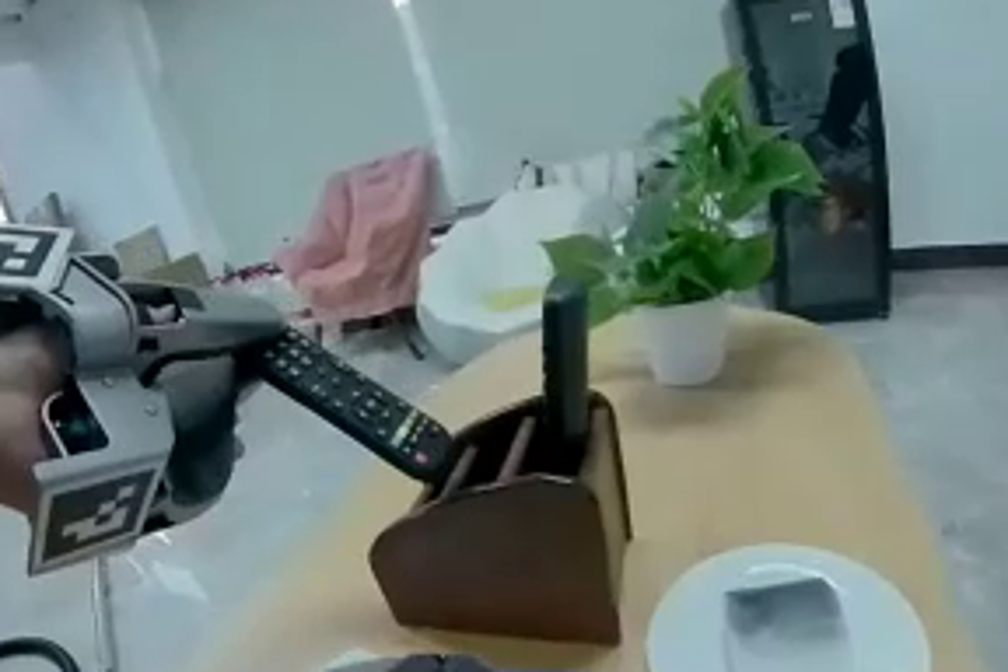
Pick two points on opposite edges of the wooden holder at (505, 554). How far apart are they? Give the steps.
Actual size ≈ 14.8 cm
Edges: (493, 635), (514, 408)
Apparent size = sqrt((514 - 493)^2 + (635 - 408)^2) = 228 px
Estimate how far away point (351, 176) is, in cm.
263.2
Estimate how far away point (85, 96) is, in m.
2.98
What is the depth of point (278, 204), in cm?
302.0
